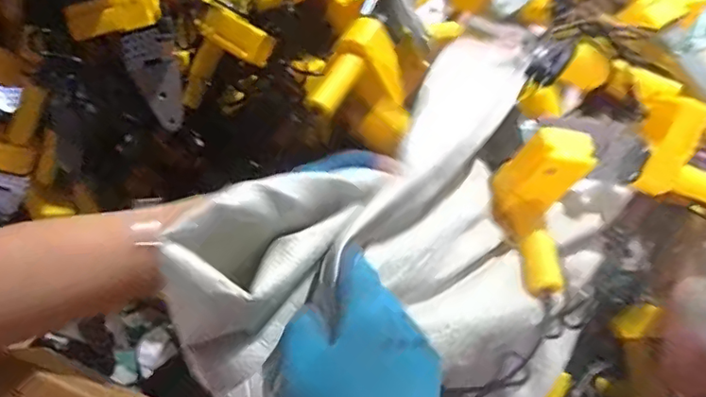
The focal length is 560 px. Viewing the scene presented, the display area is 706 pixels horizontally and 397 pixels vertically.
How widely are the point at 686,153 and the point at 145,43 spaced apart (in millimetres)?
685

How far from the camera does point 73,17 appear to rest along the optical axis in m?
0.67

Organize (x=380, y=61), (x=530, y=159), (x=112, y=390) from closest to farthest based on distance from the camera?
(x=112, y=390), (x=530, y=159), (x=380, y=61)

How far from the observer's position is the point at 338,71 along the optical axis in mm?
702

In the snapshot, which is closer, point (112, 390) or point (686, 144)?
point (112, 390)

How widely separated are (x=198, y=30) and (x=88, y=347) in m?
0.53

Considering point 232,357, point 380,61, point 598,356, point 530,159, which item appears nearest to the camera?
point 232,357

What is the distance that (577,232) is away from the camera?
717 mm

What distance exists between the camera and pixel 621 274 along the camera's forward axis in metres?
0.89

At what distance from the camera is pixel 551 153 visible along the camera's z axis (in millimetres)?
576

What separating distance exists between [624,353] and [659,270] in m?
0.14

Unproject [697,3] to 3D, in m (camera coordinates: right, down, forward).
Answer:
(0.497, -0.284, 0.905)

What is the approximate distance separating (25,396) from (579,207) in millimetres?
657

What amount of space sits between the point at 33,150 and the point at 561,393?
2.772ft

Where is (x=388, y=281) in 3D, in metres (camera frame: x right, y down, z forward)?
(0.022, 0.057, 0.384)

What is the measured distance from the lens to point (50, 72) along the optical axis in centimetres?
70.1

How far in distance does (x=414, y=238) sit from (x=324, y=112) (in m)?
0.30

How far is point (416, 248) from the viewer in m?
0.43

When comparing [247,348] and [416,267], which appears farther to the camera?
[416,267]

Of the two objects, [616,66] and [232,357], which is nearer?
[232,357]

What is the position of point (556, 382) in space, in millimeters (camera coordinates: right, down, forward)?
(277, 257, 812)

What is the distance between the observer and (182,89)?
765 millimetres

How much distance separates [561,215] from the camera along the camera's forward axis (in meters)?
0.74
